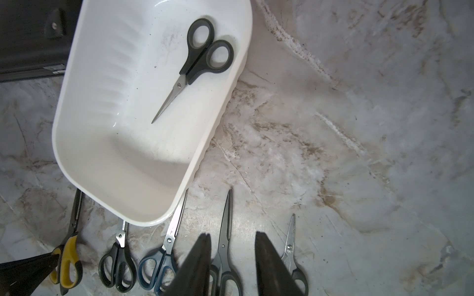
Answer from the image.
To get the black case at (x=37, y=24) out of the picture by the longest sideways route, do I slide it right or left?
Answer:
Right.
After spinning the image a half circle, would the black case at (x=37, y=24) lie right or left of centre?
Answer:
Right.
